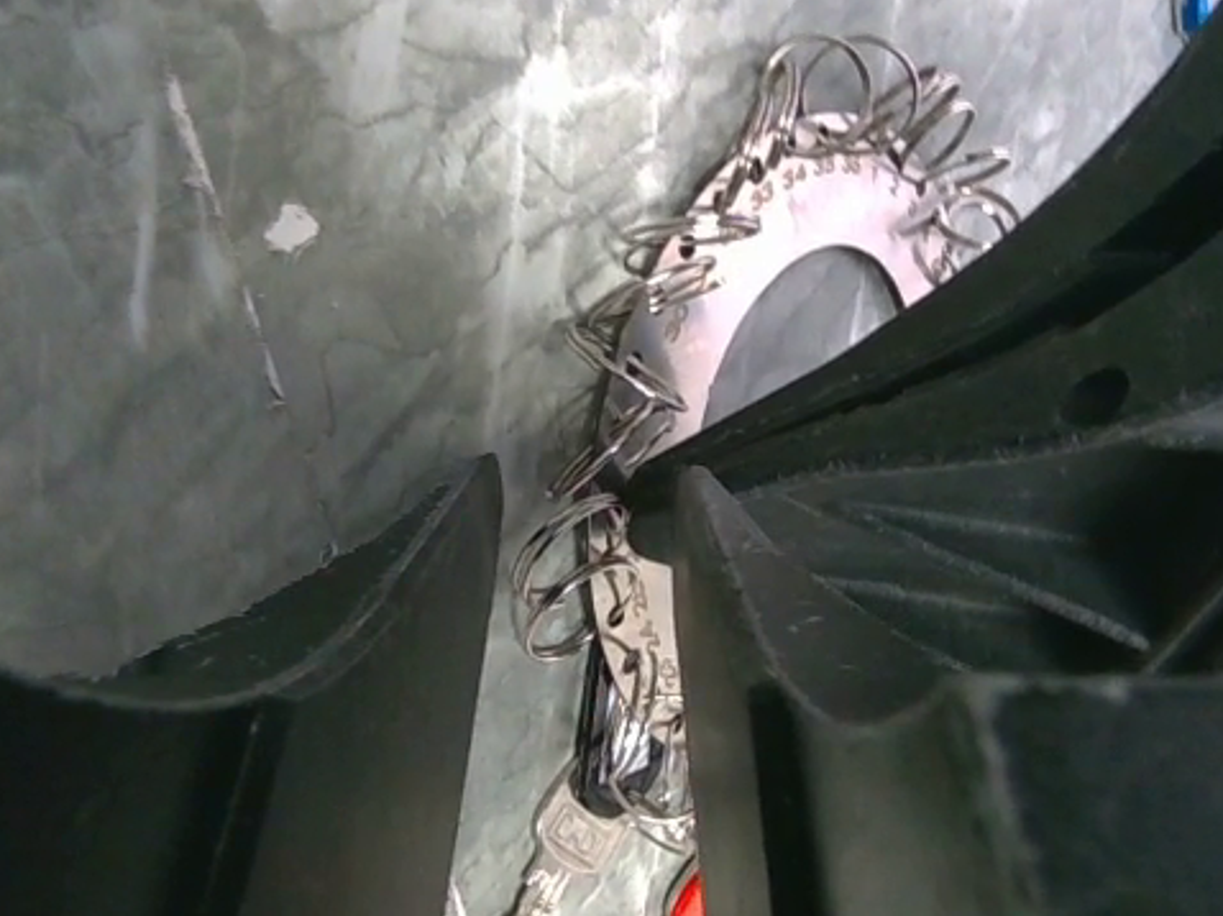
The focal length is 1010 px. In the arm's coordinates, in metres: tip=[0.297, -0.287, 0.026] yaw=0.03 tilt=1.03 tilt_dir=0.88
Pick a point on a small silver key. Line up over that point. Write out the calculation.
Small silver key: at (576, 843)
Spot straight below the gripper: (518, 465)
Offset right in the picture ≈ 0.017 m
Offset up in the picture ≈ -0.078 m
Picture right, in the arm's axes = (cos(yaw), sin(yaw)) = (cos(0.03), sin(0.03)) = (1.000, 0.030)
Picture up, in the arm's axes = (-sin(yaw), cos(yaw)) = (-0.030, 1.000)
Move = offset right × picture right + offset up × picture up = 0.017 × (1.000, 0.030) + (-0.078) × (-0.030, 1.000) = (0.019, -0.077) m
Target = tip + move = (0.297, -0.287) + (0.019, -0.077) = (0.316, -0.364) m
Distance to move = √(0.019² + (-0.077)²) = 0.079 m
Lined up before the move (within 0.02 m)? 0.079 ≥ 0.02, so no
